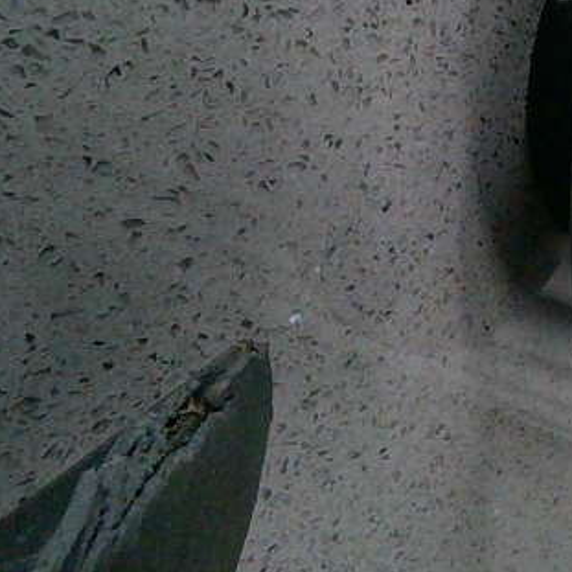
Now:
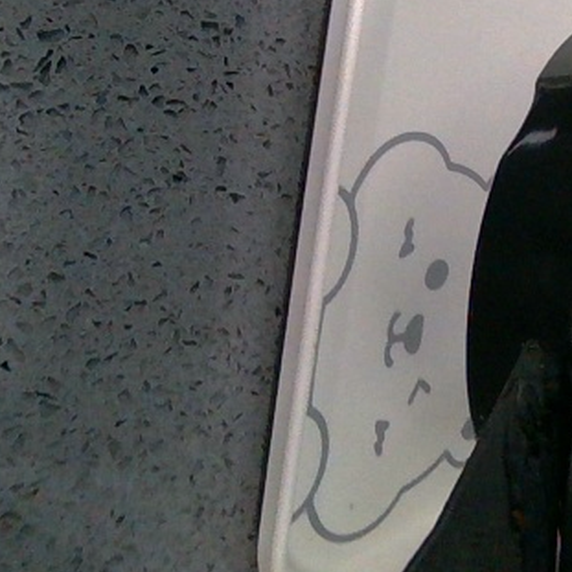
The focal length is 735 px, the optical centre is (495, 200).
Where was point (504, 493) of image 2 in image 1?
on the gripper
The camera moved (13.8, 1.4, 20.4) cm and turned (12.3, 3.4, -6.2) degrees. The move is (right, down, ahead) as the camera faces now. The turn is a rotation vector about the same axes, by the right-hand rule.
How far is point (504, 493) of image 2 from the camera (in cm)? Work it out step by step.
Same point in image 1: it moves with the camera, so can't triangulate
Depth by eye ≈ 7.0 cm
